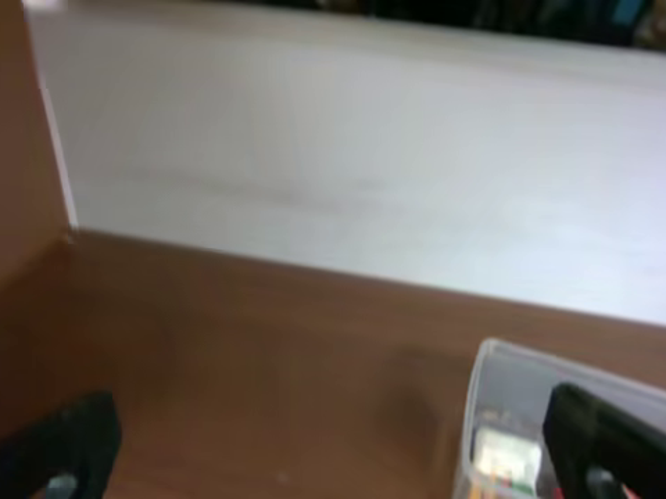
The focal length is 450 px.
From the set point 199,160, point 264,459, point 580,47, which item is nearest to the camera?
point 264,459

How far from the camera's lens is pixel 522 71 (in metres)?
0.562

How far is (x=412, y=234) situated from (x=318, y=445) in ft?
1.182

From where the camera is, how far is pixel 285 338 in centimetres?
62.5

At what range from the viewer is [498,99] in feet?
1.921

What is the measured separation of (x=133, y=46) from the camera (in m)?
0.627

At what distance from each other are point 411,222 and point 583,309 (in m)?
0.327

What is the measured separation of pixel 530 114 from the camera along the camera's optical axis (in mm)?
588

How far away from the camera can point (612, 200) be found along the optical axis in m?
0.632

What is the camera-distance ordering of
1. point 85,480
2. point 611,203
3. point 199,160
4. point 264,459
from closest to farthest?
point 85,480 → point 264,459 → point 611,203 → point 199,160

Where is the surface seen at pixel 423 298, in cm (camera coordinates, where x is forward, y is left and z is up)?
(72.8, -14.7, -8.0)

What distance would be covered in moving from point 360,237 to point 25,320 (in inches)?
19.40

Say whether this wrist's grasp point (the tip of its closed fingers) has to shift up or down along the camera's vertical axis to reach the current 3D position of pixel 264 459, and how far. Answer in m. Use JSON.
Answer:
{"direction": "down", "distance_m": 0.188}

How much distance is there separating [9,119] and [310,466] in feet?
2.047

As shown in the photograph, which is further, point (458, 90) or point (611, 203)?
point (611, 203)

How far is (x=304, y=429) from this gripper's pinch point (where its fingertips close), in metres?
0.448

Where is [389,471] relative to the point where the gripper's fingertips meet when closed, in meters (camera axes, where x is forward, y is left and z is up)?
(0.379, -0.060, -0.202)

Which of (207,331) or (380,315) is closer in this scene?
(207,331)

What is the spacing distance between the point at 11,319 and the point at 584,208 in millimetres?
815

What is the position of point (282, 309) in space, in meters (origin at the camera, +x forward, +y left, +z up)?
(0.674, 0.075, -0.090)

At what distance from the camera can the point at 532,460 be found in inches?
17.99

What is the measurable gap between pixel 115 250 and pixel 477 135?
60.5 cm

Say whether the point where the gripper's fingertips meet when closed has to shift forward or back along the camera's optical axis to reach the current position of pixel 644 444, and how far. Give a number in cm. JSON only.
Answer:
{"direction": "back", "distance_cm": 2.8}

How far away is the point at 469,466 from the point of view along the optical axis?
394 millimetres

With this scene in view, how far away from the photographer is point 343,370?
58.6 centimetres

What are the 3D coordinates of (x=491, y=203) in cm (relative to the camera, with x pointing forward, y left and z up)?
(66.7, -23.6, 6.9)

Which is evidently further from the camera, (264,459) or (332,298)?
(332,298)
